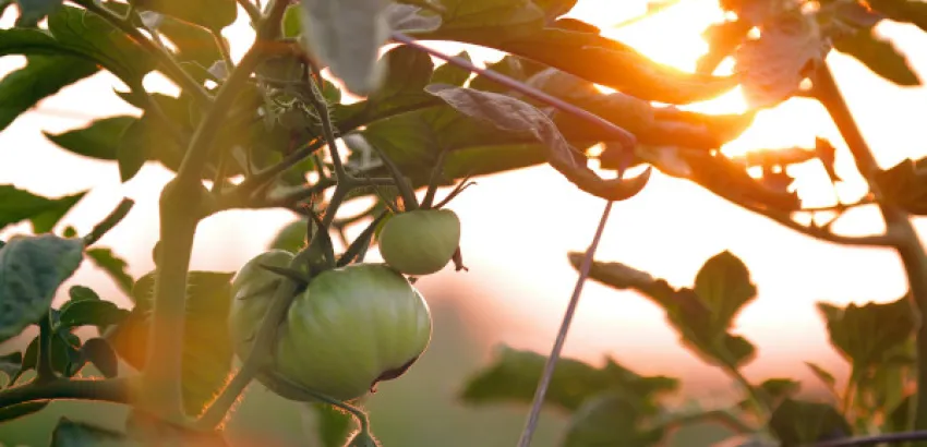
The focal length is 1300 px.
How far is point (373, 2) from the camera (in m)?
0.404
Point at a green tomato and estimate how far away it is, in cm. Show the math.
Location: (352, 330)
Opposite edges: (277, 369), (421, 297)
Span in the image = √((421 − 277)² + (369 − 297)²) = 161 px
True span ≈ 7.5 cm
Depth = focal length × true span / span in the image = 1300 × 7.5 / 161 = 60.6 cm
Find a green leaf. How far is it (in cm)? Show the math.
Location: (576, 52)
Opposite edges: (412, 33), (733, 87)
Span in the image = √((733 − 412)² + (87 − 33)²) = 326 px
True span ≈ 14.3 cm
Depth = focal length × true span / span in the image = 1300 × 14.3 / 326 = 57.0 cm
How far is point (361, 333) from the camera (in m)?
0.606
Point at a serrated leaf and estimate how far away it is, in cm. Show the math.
Location: (543, 134)
Opposite edges: (432, 84), (639, 191)
Span in the image = √((639 − 432)² + (191 − 84)²) = 233 px
True span ≈ 9.8 cm
Depth = focal length × true span / span in the image = 1300 × 9.8 / 233 = 54.7 cm
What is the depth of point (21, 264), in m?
0.513
